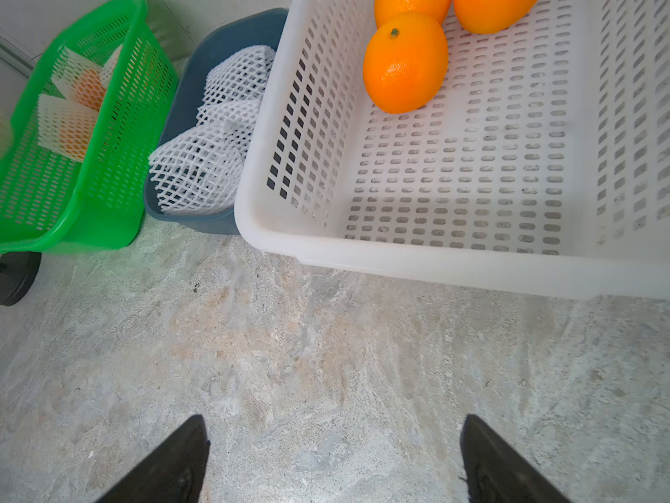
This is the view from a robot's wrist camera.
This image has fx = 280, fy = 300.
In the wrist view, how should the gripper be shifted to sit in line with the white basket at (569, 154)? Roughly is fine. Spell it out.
nineteen centimetres to the right, six centimetres up
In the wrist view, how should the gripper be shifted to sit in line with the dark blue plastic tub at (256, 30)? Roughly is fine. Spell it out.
nine centimetres to the left, seventeen centimetres up
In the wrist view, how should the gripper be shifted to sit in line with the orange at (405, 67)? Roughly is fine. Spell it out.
six centimetres to the right, twelve centimetres up
